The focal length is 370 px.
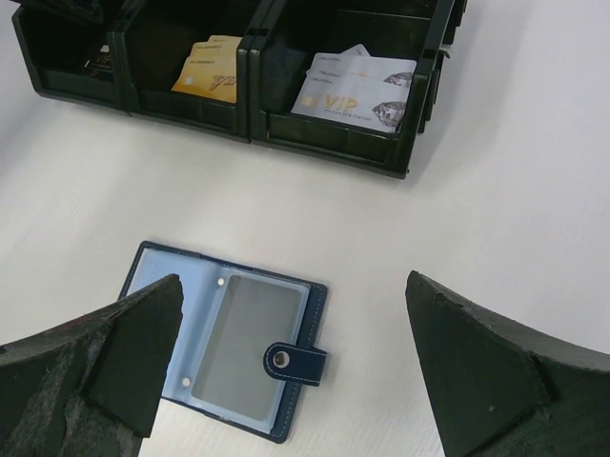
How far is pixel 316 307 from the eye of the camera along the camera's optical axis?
25.5cm

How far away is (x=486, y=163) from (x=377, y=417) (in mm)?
191

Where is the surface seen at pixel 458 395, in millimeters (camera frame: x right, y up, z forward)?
(42, -45, 102)

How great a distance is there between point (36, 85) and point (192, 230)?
223 mm

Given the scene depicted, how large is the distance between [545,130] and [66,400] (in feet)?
1.037

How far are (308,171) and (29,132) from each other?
1.011ft

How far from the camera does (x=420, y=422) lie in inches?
8.68

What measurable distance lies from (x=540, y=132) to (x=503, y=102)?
37mm

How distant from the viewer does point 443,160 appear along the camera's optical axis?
278 millimetres

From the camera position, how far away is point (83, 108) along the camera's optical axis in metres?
0.382

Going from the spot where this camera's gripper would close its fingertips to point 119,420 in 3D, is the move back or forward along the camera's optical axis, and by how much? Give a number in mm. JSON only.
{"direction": "back", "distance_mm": 54}

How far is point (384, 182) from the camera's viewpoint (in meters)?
0.281

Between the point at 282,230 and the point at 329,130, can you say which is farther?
the point at 282,230

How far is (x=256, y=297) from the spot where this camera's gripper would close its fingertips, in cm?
12.1

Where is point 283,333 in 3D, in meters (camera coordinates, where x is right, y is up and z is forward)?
(-0.014, -0.068, 0.250)

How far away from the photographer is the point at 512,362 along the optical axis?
0.253ft

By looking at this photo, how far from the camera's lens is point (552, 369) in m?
0.065

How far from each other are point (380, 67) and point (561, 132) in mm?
143

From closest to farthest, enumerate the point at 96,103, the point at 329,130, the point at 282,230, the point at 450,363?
the point at 450,363, the point at 329,130, the point at 282,230, the point at 96,103

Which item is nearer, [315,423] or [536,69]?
[315,423]

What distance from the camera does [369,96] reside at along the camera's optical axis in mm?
294

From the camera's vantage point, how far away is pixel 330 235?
10.84 inches

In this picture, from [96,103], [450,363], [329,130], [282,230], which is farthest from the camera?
[96,103]

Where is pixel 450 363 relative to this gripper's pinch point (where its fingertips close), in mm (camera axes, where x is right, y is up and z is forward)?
(46, -18, -41)

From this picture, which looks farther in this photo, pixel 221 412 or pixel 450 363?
pixel 221 412

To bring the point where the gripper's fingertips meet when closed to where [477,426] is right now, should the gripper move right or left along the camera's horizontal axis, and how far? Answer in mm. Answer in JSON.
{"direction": "right", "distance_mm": 46}

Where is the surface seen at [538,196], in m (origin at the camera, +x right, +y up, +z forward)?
(0.160, 0.024, 0.254)
